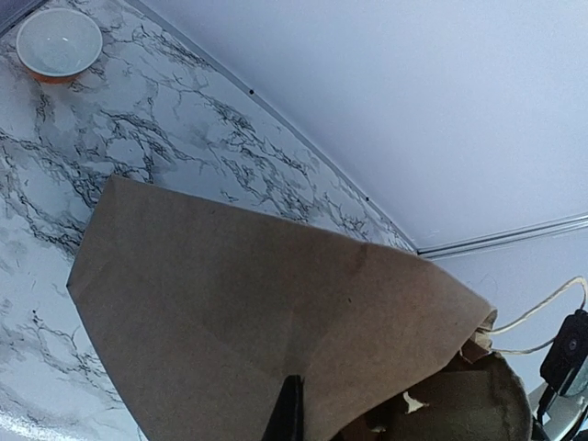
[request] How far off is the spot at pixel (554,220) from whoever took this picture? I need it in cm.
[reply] 69.8 centimeters
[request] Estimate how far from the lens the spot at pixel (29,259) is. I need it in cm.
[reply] 25.1 centimeters
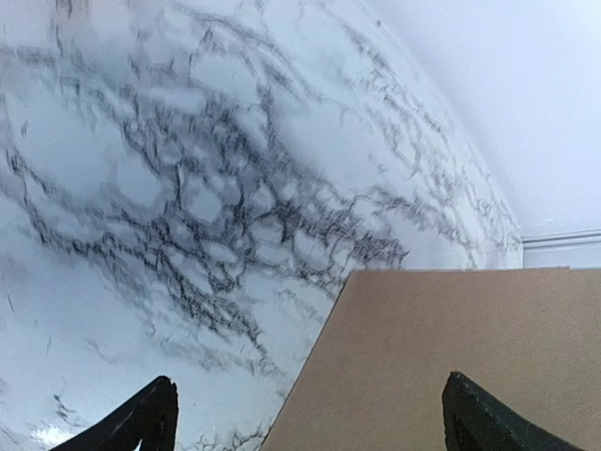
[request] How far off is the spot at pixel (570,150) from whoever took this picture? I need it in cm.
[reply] 45.4 centimeters
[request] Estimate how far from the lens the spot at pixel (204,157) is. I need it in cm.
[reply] 19.3 centimeters
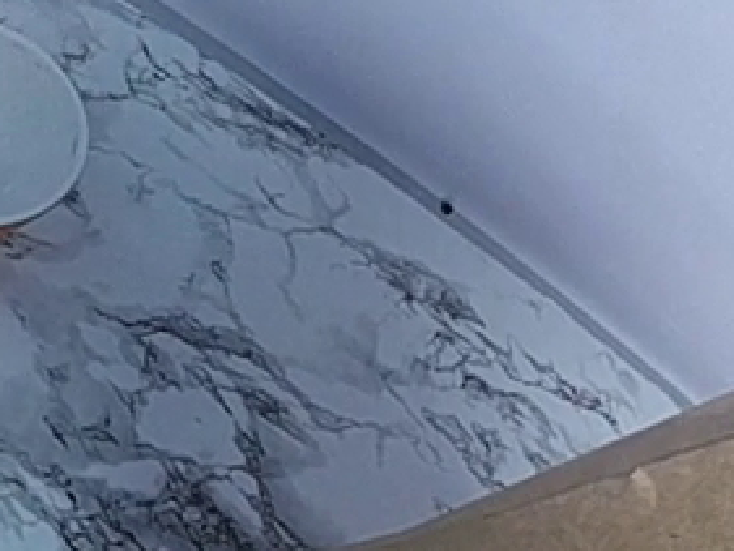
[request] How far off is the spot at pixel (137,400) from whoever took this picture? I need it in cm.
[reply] 40.3 centimeters
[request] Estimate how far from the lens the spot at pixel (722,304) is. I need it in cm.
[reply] 67.2 centimeters
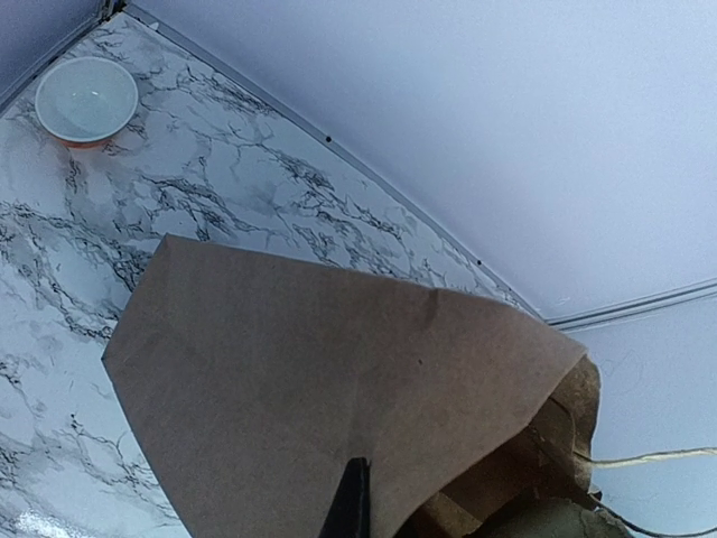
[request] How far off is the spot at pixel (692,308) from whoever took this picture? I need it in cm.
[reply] 65.4 centimeters
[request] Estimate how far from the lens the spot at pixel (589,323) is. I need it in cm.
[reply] 86.1 centimeters
